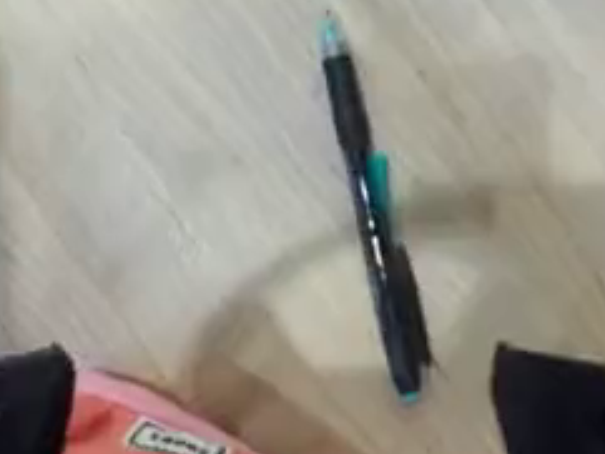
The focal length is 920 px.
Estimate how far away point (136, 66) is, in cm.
35.7
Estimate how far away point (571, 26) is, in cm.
33.1
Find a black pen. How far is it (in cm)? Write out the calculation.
Location: (372, 209)
Edges: (332, 12), (417, 394)
Size in the image = sqrt((417 - 332)**2 + (394 - 12)**2) = 391 px
Real size ~ 14.6 cm
Depth = focal length * real size / size in the image = 920 * 14.6 / 391 = 34.4 cm
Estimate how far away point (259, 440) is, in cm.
36.3
